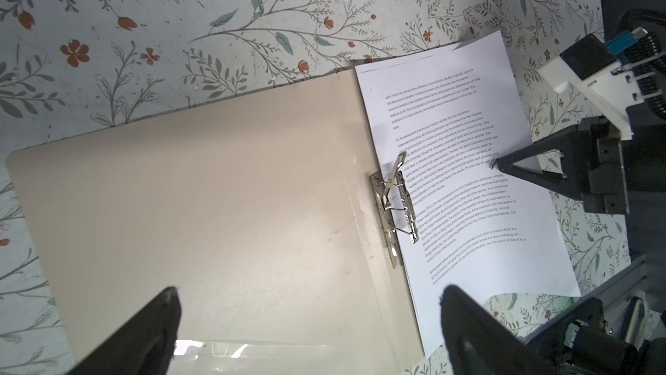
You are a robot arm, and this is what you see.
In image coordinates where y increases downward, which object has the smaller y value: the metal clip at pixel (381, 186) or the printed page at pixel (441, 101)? the printed page
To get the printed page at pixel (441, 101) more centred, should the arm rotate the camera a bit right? yes
